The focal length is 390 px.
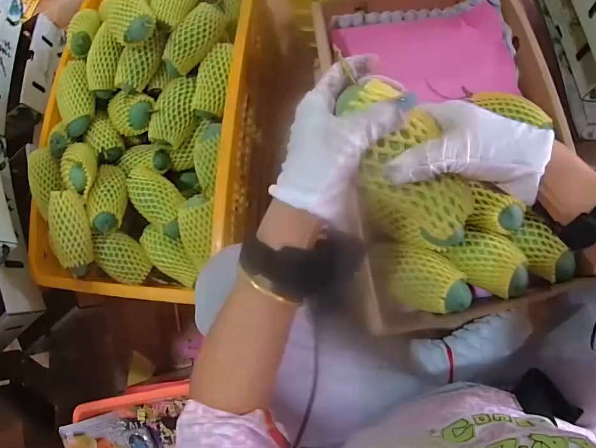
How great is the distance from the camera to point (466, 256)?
401 millimetres

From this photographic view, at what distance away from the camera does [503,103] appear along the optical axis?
411 mm

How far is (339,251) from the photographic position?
0.304m

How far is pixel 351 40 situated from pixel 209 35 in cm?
22.7

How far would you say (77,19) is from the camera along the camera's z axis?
573 millimetres

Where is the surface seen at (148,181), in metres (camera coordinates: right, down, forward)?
(-0.239, -0.065, 0.588)

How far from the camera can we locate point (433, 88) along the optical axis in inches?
19.66

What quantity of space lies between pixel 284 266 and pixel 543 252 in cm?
30.2

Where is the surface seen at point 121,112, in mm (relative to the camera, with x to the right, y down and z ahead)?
(-296, -177, 580)

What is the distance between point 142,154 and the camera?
62.5cm

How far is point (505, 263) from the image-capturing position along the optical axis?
0.376 m

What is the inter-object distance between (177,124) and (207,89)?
7.2cm

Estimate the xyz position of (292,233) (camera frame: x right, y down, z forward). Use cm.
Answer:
(-0.4, 0.6, 27.0)

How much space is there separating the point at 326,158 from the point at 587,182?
17.7cm

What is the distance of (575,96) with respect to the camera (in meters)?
0.542

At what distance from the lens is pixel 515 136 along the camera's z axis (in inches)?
8.88
